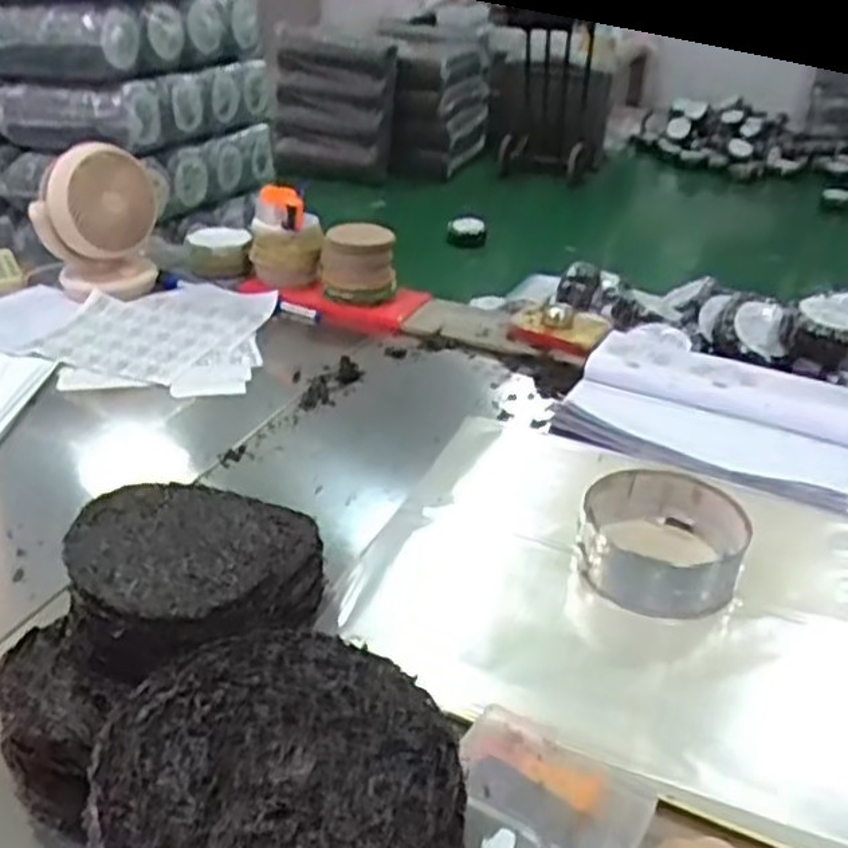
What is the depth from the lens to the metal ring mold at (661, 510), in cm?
111.5
